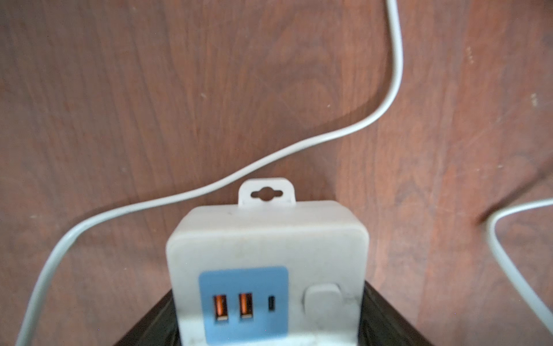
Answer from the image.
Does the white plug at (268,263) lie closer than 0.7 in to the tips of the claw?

no

